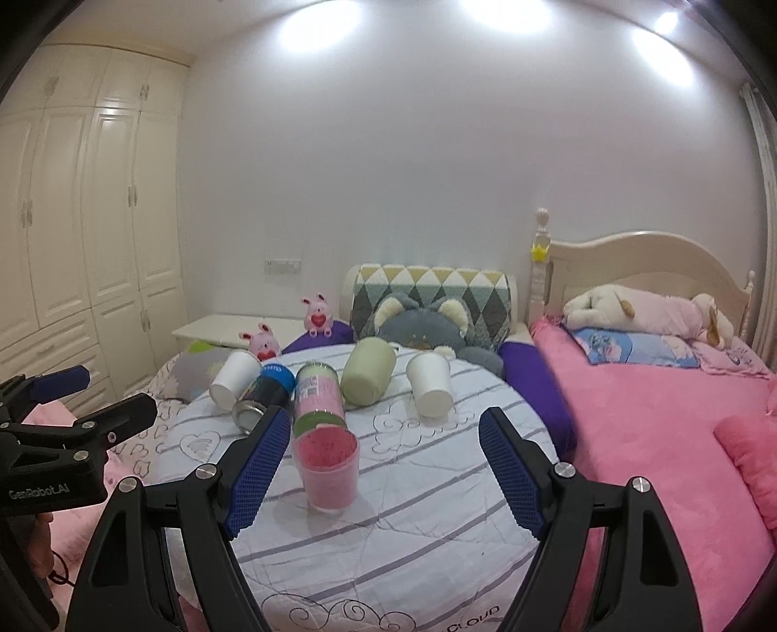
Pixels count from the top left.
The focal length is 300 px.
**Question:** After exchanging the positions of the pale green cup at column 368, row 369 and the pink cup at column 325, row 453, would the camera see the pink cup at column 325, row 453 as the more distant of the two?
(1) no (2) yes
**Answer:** (2) yes

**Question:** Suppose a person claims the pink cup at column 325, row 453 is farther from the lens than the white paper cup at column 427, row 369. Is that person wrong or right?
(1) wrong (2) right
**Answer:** (1) wrong

